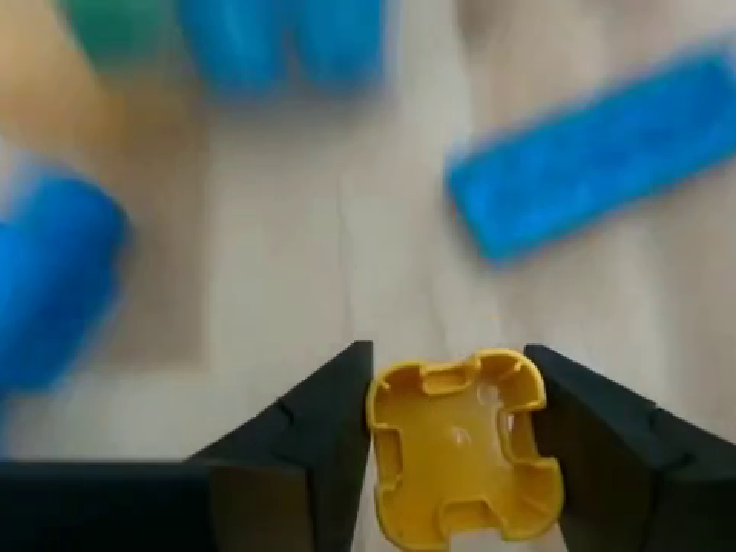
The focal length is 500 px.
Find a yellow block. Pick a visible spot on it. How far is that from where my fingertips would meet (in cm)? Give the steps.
Where the fingertips would meet: pixel (451, 363), depth ≈ 10.9 cm
Yellow block: pixel (459, 450), depth ≈ 8.2 cm
Ahead = object depth − fingertip depth = 8.2 − 10.9 = -2.7 cm
Right of the fingertips ≈ -0.1 cm
Down from the fingertips ≈ 1.0 cm
Distance = √(ahead² + right² + down²) = √((-2.7)² + (-0.1)² + 1.0²) = 2.9 cm
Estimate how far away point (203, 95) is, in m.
0.174
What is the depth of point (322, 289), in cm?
15.1
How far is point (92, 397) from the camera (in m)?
0.146
